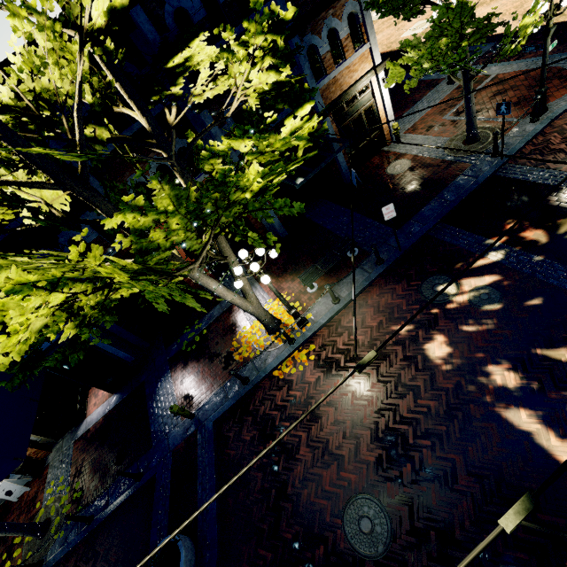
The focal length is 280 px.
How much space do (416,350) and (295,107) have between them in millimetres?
6813

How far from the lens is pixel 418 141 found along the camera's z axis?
41.8 ft

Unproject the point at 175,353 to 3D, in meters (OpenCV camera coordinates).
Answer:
(-4.55, 2.94, 11.98)

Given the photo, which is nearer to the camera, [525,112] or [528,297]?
[528,297]

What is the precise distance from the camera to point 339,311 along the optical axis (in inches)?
368

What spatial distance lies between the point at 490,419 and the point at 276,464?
5.11m

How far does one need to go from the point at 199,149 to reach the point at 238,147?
3.58 m

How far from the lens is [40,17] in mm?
4691

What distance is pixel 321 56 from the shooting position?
34.1ft

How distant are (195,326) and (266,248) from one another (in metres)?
4.67

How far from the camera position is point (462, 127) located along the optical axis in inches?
468

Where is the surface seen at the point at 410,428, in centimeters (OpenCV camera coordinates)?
(291, 332, 649)

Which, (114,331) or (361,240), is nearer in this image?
(361,240)

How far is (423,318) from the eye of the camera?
25.9ft

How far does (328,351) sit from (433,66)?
9380mm

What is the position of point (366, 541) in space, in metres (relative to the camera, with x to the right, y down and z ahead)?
(1.66, 5.19, 5.70)

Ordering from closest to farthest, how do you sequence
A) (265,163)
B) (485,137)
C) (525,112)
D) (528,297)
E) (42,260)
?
(42,260) < (265,163) < (528,297) < (525,112) < (485,137)

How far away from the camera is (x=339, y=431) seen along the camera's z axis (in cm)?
717

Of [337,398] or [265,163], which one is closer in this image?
[265,163]

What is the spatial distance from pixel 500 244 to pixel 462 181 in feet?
10.4

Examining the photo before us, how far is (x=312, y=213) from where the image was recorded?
13.4 m

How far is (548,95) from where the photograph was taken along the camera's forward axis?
1071 centimetres

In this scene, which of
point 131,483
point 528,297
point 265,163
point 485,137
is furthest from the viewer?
point 485,137
